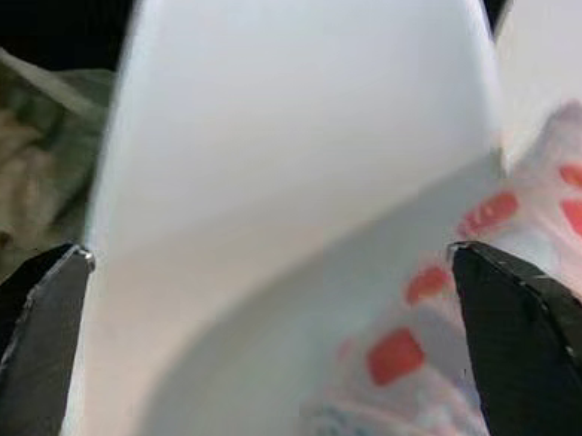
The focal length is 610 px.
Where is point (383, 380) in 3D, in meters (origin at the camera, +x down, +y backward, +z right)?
(0.075, -0.290, 0.042)

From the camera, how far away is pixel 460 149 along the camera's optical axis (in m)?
0.51

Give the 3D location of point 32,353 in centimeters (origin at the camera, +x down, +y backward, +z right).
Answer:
(1.8, -7.9, -3.5)

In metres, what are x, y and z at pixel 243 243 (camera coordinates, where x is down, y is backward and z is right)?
(0.019, -0.479, -0.038)

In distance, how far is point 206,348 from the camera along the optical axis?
476 millimetres

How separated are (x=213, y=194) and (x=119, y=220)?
2.87 inches

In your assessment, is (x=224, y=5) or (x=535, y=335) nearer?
(x=535, y=335)

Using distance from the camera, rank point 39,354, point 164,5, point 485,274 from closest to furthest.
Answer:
point 39,354 < point 485,274 < point 164,5

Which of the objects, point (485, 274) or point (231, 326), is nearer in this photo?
point (485, 274)

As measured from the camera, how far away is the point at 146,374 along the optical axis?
0.45 metres

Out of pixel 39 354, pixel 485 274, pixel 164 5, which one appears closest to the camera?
pixel 39 354

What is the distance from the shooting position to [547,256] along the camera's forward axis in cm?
30.6

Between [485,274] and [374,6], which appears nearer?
[485,274]

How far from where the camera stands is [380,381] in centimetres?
29.0

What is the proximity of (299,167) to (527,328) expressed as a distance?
392 mm

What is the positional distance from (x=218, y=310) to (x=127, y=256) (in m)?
0.09

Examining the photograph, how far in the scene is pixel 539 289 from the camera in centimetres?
9.1

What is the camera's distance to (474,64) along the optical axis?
1.621ft

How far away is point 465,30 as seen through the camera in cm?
48.6

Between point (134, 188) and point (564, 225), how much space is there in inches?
10.85

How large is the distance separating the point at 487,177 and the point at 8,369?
493 mm

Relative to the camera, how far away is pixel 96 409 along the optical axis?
1.386 feet

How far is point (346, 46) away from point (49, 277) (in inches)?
16.03
